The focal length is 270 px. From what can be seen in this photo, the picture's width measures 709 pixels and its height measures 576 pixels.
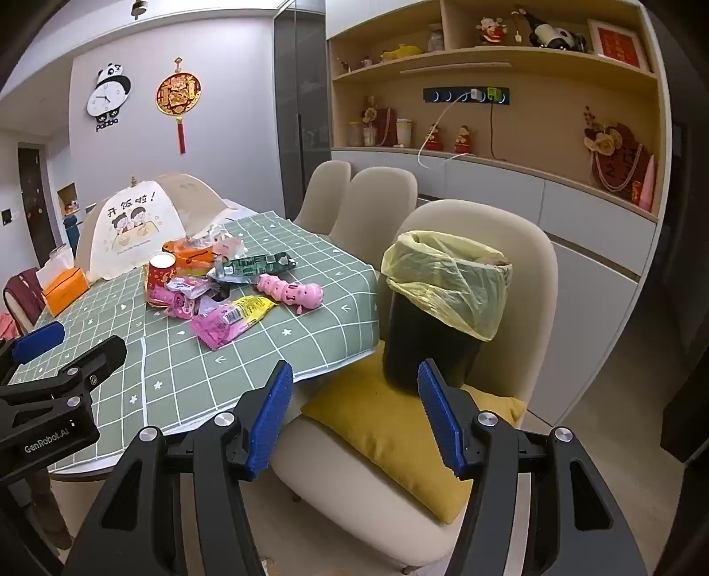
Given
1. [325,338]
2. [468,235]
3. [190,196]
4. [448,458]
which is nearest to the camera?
[448,458]

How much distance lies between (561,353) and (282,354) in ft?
3.339

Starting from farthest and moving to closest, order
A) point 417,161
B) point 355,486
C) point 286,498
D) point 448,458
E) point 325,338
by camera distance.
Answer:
point 417,161
point 286,498
point 355,486
point 325,338
point 448,458

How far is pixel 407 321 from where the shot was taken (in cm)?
47.7

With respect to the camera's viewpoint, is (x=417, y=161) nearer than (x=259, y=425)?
No

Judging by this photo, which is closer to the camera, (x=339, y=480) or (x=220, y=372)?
(x=220, y=372)

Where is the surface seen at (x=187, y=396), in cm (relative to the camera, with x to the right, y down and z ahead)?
(-20.3, 11.9, 27.1)

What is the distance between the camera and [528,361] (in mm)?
460

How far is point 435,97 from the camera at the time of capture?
1.103 m

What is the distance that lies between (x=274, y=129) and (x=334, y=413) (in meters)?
2.342

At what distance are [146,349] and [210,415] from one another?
19.1cm

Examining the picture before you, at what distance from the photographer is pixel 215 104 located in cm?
158.5

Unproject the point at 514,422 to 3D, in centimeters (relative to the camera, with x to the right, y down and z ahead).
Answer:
(32.2, 25.2, 44.5)

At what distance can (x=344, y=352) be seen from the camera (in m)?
0.386

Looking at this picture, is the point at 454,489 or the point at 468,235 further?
the point at 468,235

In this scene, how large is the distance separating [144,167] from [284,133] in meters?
1.197

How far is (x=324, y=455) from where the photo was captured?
0.525 m

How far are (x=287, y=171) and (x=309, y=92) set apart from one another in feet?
2.480

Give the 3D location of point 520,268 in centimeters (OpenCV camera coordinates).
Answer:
(32.7, -5.7, 46.8)

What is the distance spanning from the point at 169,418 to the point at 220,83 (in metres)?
2.431

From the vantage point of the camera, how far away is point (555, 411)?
2.889ft

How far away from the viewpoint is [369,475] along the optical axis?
1.562ft

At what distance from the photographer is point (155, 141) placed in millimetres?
1435
